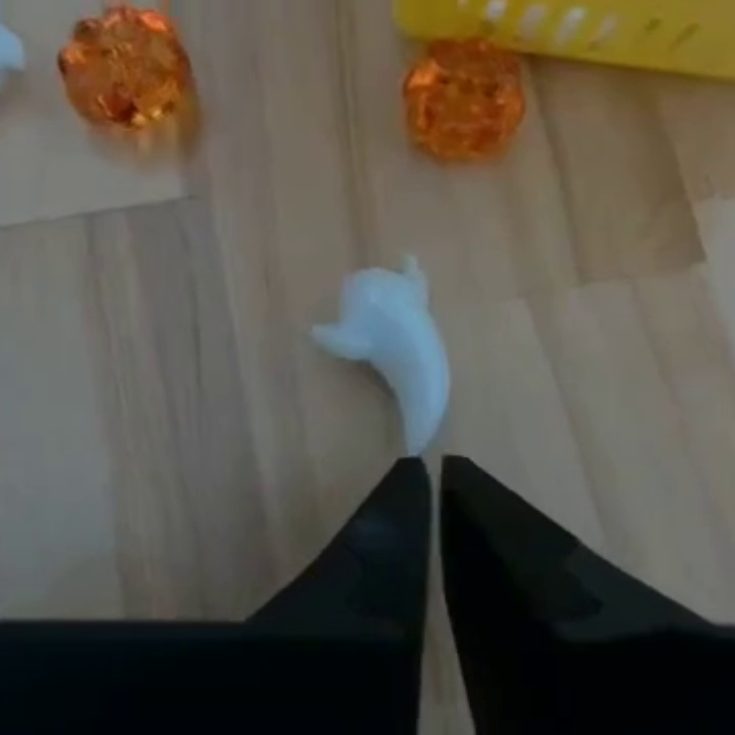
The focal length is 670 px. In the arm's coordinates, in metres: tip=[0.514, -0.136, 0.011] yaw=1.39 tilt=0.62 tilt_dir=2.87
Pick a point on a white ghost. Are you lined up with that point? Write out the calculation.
White ghost: at (393, 350)
Going straight down, the gripper lands at: (425, 485)
Gap right in the picture: about -0.005 m
Gap up in the picture: about 0.022 m
Picture right, in the arm's axes = (cos(yaw), sin(yaw)) = (cos(1.39), sin(1.39)) = (0.180, 0.984)
Picture up, in the arm's axes = (-sin(yaw), cos(yaw)) = (-0.984, 0.180)
Move = gap right * picture right + gap up * picture up = -0.005 * (0.180, 0.984) + 0.022 * (-0.984, 0.180) = (-0.023, -0.001) m
Goal = tip + move = (0.514, -0.136) + (-0.023, -0.001) = (0.491, -0.137) m
Distance to move = sqrt((-0.023)^2 + (-0.001)^2) = 0.023 m
Lined up (within 0.02 m)? 0.023 >= 0.02, so no
